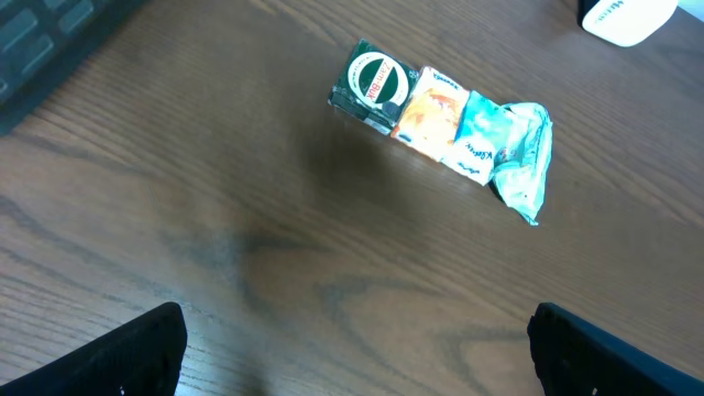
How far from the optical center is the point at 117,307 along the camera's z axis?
9.22 inches

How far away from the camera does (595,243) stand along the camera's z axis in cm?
36.4

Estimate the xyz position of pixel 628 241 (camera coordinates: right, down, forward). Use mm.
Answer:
(294, 46, 378)

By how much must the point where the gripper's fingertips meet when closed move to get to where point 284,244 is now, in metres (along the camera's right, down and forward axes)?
(-0.053, 0.001, 0.180)

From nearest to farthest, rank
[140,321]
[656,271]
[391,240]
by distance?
[140,321] → [391,240] → [656,271]

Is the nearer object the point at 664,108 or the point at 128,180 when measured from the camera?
the point at 128,180

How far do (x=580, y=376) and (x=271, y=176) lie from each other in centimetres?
24.6

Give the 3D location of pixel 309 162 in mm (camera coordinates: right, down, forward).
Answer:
(-37, -30, 296)

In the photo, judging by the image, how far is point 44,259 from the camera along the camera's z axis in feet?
0.753

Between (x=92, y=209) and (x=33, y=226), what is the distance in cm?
3.4

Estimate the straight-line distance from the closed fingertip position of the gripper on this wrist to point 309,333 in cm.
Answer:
18.5

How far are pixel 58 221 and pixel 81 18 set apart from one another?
139 mm

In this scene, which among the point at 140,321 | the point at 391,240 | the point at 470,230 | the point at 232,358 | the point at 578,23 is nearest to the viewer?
the point at 140,321

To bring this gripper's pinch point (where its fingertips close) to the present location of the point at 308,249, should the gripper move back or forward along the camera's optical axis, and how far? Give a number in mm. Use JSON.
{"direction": "forward", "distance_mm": 184}

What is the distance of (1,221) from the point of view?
228 mm

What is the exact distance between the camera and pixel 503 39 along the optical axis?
0.398 meters

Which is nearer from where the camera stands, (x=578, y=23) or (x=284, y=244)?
(x=284, y=244)

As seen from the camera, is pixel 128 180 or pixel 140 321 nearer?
pixel 140 321

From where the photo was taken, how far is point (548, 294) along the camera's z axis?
333mm

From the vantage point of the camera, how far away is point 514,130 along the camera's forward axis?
1.062 feet

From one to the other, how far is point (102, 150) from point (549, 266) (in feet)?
1.282

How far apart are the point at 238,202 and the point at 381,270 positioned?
12.5 cm

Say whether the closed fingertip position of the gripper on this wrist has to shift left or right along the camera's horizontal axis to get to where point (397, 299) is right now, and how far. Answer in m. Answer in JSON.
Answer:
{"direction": "right", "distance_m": 0.036}

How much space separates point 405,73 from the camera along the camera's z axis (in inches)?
12.34

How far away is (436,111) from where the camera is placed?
30.8 centimetres

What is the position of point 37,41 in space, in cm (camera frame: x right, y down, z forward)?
(-19.7, -9.8, 22.1)

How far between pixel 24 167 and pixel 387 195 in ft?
0.858
